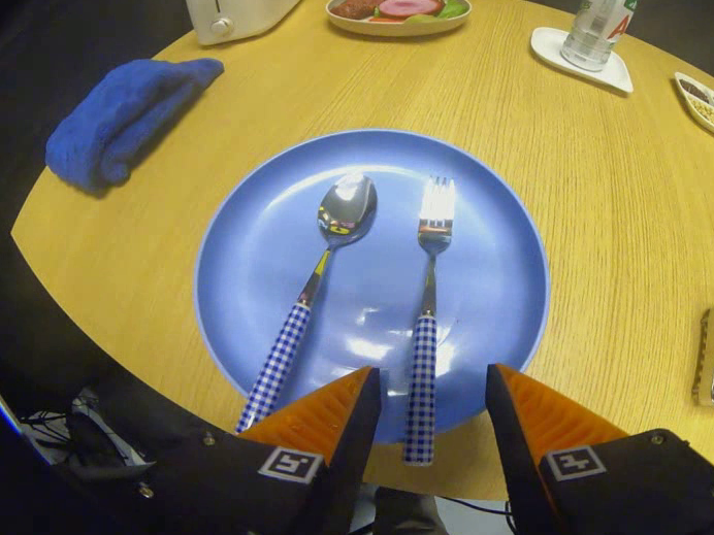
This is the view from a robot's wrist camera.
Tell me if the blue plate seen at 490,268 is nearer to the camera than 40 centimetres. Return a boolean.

True

